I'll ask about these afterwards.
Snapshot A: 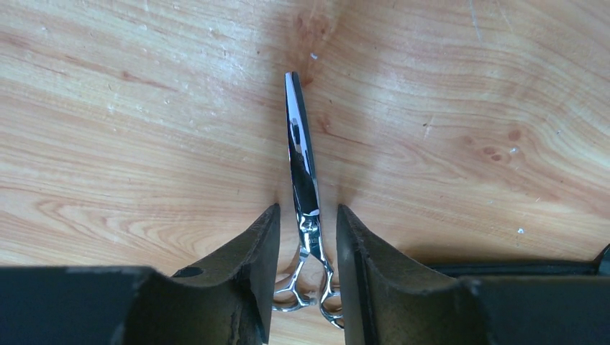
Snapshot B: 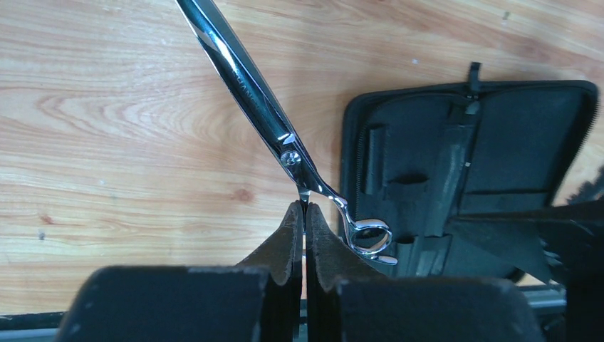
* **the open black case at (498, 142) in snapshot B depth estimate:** 10.3 inches
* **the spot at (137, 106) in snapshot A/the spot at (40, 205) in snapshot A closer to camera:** the spot at (137, 106) in snapshot A
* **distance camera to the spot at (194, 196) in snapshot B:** 8.9 inches
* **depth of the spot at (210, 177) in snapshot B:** 8.8 inches
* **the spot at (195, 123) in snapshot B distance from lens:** 8.0 inches
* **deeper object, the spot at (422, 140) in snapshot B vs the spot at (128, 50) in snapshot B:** the spot at (422, 140) in snapshot B
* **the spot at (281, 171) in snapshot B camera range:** 9.3 inches
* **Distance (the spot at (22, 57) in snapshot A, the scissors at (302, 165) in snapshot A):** 4.3 inches
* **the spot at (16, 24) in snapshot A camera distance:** 4.1 inches
